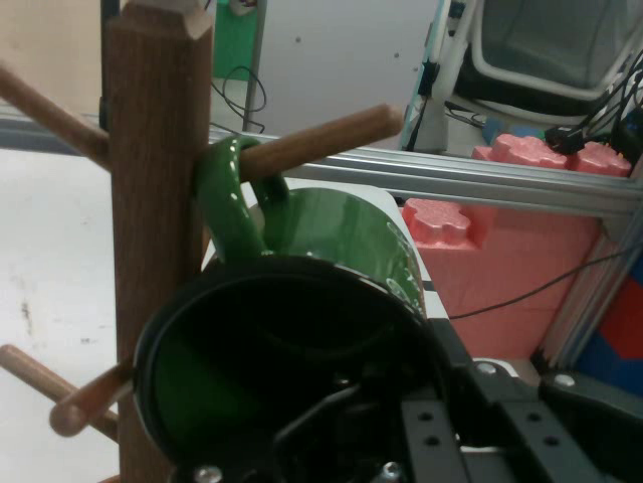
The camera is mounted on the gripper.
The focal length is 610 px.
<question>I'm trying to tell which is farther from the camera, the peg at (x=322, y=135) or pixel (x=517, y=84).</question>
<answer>pixel (x=517, y=84)</answer>
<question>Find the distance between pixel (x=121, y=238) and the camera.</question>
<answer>approx. 0.6 ft</answer>
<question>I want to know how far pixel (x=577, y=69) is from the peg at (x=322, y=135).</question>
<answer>approx. 5.1 ft</answer>
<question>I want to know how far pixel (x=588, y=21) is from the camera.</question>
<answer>approx. 4.8 ft</answer>
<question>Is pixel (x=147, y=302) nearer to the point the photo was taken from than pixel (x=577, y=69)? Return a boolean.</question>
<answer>true</answer>
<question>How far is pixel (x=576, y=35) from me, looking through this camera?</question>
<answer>approx. 4.9 ft</answer>
